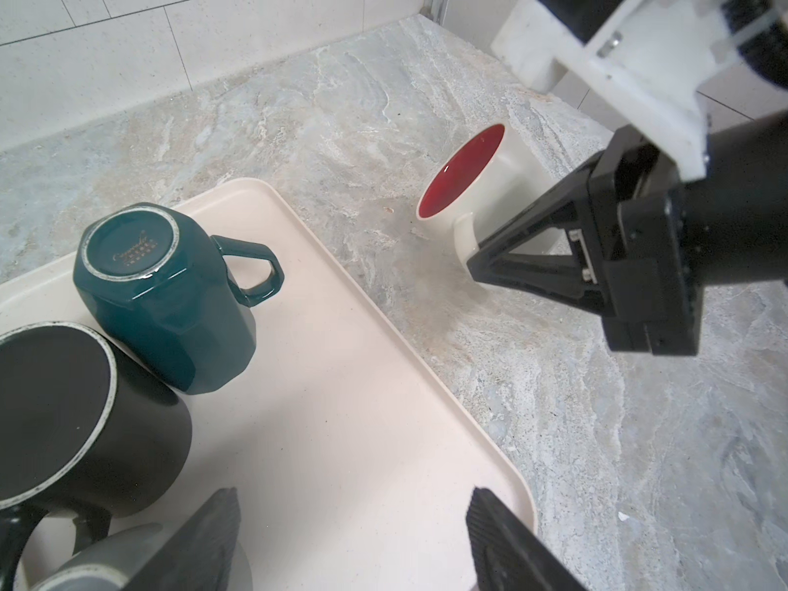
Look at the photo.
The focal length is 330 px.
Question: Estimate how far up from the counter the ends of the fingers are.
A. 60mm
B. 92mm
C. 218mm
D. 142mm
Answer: D

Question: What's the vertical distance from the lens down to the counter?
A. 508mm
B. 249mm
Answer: B

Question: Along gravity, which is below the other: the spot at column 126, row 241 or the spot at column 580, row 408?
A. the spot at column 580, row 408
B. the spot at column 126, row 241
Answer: A

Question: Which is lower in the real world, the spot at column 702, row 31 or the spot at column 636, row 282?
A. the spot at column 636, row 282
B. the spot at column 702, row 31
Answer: A

